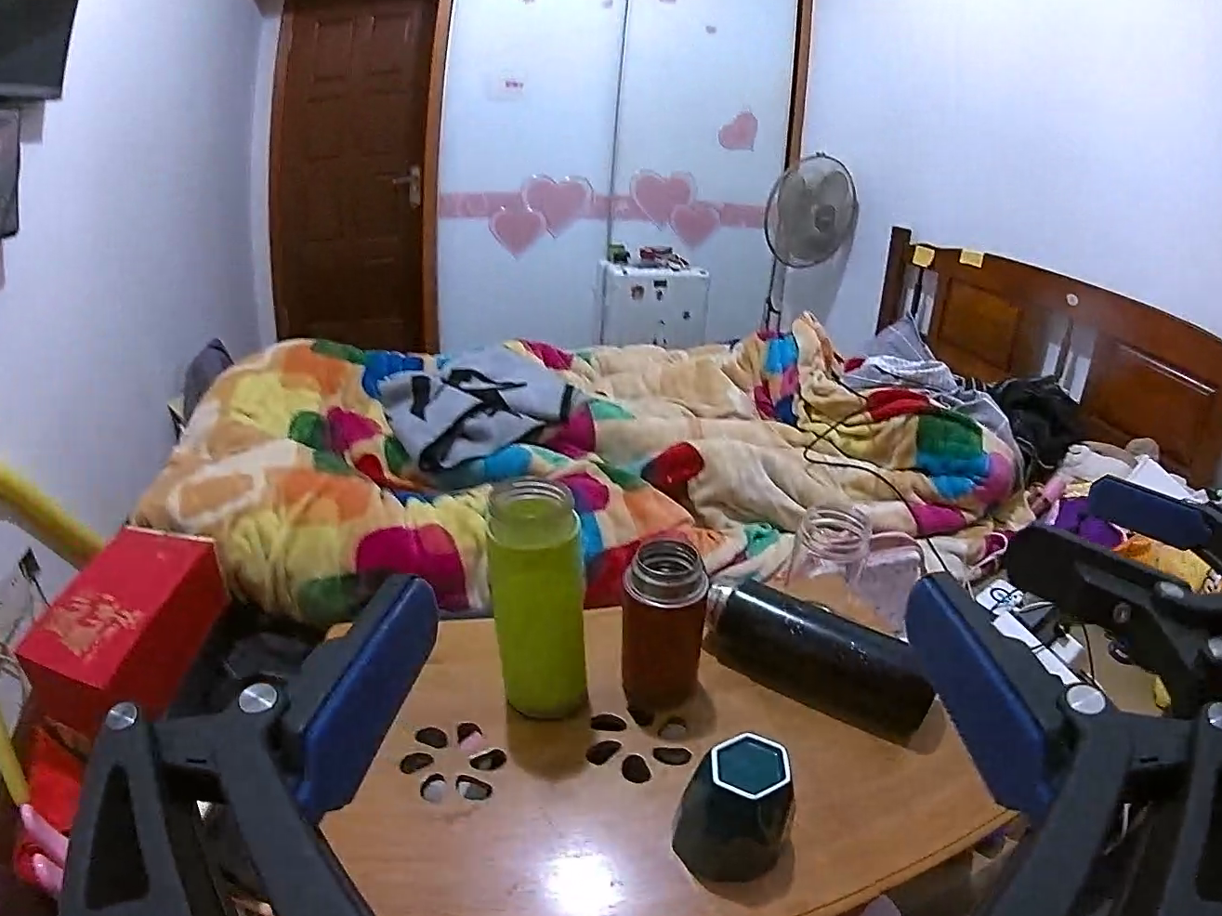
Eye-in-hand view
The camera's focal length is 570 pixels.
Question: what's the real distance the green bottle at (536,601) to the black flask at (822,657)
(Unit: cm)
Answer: About 21.8 centimetres, straight-line.

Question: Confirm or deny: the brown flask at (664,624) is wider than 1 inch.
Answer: yes

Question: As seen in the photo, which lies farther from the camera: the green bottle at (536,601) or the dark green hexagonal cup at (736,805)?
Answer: The green bottle is the more distant one.

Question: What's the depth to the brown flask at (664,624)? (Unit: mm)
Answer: Depth: 363 millimetres.

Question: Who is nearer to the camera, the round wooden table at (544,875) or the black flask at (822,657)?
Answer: The round wooden table, I think.

